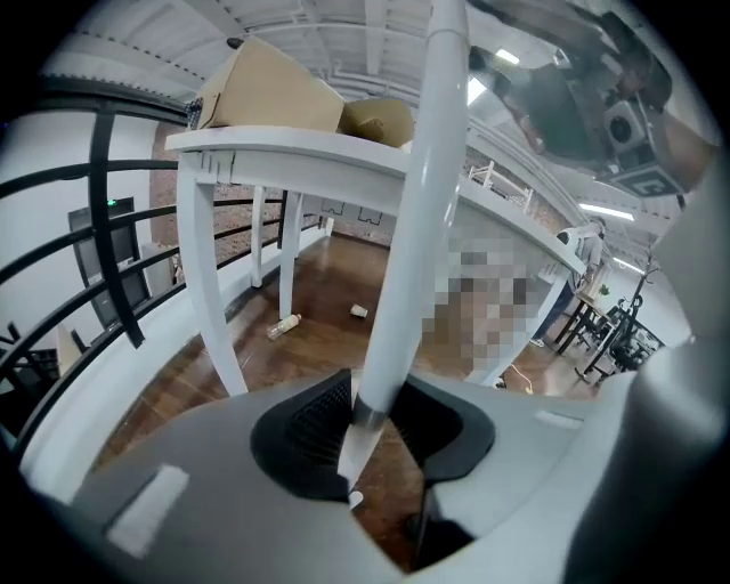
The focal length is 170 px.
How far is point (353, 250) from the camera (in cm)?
261.5
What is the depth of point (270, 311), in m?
0.967
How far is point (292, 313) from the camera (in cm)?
101.4
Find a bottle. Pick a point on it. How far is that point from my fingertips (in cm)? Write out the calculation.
Where the fingertips would meet: pixel (377, 366), depth ≈ 11.0 cm
Bottle: pixel (284, 325), depth ≈ 84.8 cm
Forward = object depth − fingertip depth = 84.8 − 11.0 = 73.8 cm
Right of the fingertips ≈ -43.6 cm
Down from the fingertips ≈ 14.9 cm
Straight-line distance = √(forward² + right² + down²) = √(73.8² + (-43.6)² + 14.9²) = 87.0 cm
